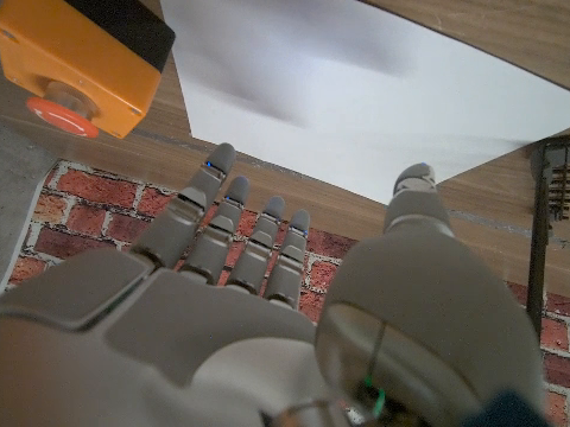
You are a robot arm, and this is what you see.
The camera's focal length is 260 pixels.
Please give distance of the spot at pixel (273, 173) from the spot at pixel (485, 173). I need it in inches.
9.5 in

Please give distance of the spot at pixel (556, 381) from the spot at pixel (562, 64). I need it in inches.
27.8 in

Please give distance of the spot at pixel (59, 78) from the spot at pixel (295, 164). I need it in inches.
9.6 in

